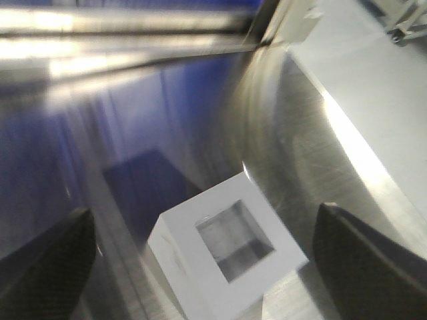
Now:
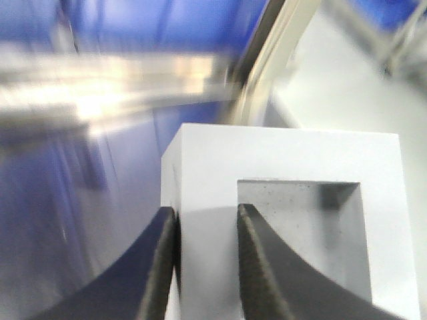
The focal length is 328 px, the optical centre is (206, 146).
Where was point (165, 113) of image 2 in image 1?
[175, 74]
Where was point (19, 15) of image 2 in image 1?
out of view
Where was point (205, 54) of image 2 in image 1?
[217, 8]
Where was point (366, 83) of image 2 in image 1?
[374, 50]
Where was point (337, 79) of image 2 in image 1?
[345, 46]
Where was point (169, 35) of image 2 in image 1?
out of view
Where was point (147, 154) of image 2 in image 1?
[156, 119]
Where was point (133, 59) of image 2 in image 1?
[137, 11]
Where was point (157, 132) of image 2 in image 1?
[166, 95]
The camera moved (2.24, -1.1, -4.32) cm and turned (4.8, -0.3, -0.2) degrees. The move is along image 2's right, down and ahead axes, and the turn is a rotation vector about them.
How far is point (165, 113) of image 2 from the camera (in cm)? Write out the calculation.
In image 1: (175, 74)
Lens distortion: small
Without the rotation = (175, 74) rotated by (-4.8, 0.3, 0.2) degrees = (177, 102)
Shift in x = 177 − 165 = 12 px
Pixels from centre = 177 − 206 = -29 px
Depth = (focal length × move right − pixels from centre × move ahead) / shift = (328 × 2.24 − (-29) × (-4.32)) / 12 = (734.72 − 125.28) / 12 = 609.44 / 12 = 50.8 cm
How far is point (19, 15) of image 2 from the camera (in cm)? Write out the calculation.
In image 1: out of view, so can't triangulate
Depth by eye ≈ 38.7 cm
